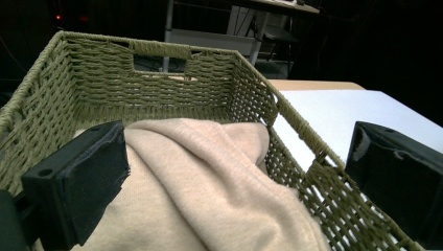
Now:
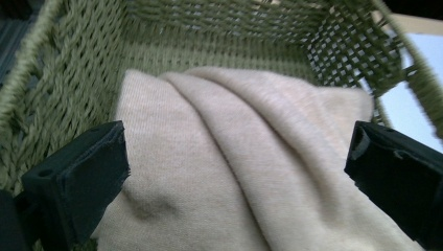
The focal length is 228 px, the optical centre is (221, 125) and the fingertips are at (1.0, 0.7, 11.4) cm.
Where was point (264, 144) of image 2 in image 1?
[179, 158]
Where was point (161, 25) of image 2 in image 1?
[108, 106]
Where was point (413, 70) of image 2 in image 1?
[279, 103]
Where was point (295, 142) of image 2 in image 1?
[200, 153]
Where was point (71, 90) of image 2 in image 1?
[31, 145]
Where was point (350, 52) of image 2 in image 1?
[250, 103]
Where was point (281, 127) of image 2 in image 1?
[190, 145]
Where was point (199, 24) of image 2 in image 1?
[139, 102]
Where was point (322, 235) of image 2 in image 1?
[231, 213]
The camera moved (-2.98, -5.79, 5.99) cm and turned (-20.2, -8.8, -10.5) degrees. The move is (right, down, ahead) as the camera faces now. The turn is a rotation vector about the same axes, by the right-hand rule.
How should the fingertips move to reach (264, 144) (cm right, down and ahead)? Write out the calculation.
In image 1: (179, 158)
Lens distortion: small
Corrected for the turn = (179, 158) rotated by (20.2, 8.8, 10.5) degrees = (216, 72)
Parallax in y = 72 − 144 = -72 px
Pixels from centre = 72 − 125 = -53 px
Depth = (focal length × move down − pixels from centre × move ahead) / parallax = (228 × (-5.79) − (-53) × 5.99) / (-72) = (-1320.12 − (-317.47)) / (-72) = -1002.65 / (-72) = 13.9 cm
Right of the camera = (x − centre x) × depth / focal length = (264 − 221) × 13.9 / 228 = 2.6 cm
Down from the camera = (y − centre y) × depth / focal length = (144 − 125) × 13.9 / 228 = 1.2 cm
From the fingertips = (right, down, depth) − fingertips = (2.6, 1.2, 13.9) − (1.0, 0.7, 11.4) = (1.6, 0.5, 2.5) cm
If I closed now, would that point be between the fingertips? no
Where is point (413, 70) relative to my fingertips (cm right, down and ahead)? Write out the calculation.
In image 1: (279, 103)
Lens distortion: small
Corrected for the turn = (279, 103) rotated by (20.2, 8.8, 10.5) degrees = (338, 29)
Parallax in x = 338 − 413 = -75 px
Pixels from centre = 338 − 221 = 117 px
Depth = (focal length × move right − pixels from centre × move ahead) / parallax = (228 × (-2.98) − 117 × 5.99) / (-75) = (-679.44 − 700.83) / (-75) = -1380.27 / (-75) = 18.4 cm
Right of the camera ≈ 15.7 cm
Down from the camera ≈ -4.5 cm
From the fingertips = (right, down, depth) − fingertips = (15.7, -4.5, 18.4) − (1.0, 0.7, 11.4) = (14.7, -5.2, 7.0) cm
If I closed now, would that point be between the fingertips? no
